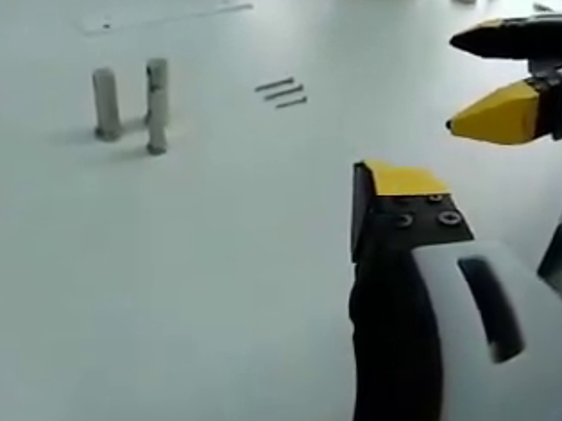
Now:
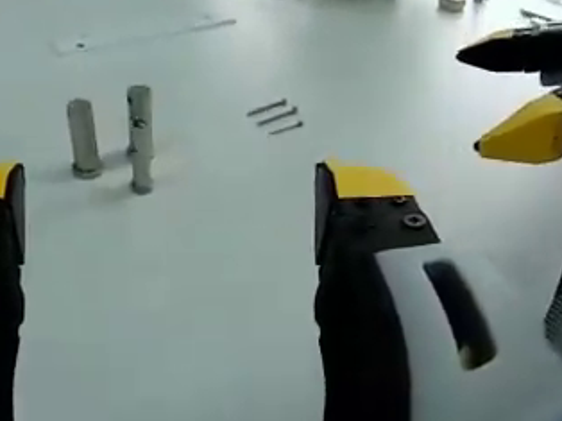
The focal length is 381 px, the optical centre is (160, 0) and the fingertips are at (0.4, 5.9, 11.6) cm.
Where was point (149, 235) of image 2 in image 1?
[160, 191]
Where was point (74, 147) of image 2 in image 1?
[97, 112]
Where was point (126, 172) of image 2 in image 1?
[143, 136]
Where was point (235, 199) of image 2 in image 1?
[240, 163]
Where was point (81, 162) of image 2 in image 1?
[103, 125]
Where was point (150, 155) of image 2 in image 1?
[166, 121]
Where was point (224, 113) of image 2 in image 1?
[235, 88]
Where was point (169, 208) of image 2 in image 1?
[181, 171]
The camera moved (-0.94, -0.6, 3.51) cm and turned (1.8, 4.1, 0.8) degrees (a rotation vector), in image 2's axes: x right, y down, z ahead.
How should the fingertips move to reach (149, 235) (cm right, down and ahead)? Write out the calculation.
Same point in image 1: (160, 191)
Lens distortion: too large to triangulate
Depth ~ 22.3 cm
Right of the camera ~ -0.7 cm
Down from the camera ~ 16.0 cm
From the fingertips = (right, down, depth) - fingertips = (-0.7, 16.0, 22.3) - (0.4, 5.9, 11.6) = (-1.1, 10.1, 10.7) cm
Is that point where the fingertips would close? no
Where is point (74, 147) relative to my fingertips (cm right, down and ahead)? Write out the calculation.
Same point in image 1: (97, 112)
Lens distortion: too large to triangulate
Depth ~ 27.5 cm
Right of the camera ~ -6.7 cm
Down from the camera ~ 11.4 cm
From the fingertips = (right, down, depth) - fingertips = (-6.7, 11.4, 27.5) - (0.4, 5.9, 11.6) = (-7.1, 5.5, 15.9) cm
Is that point where the fingertips would close? no
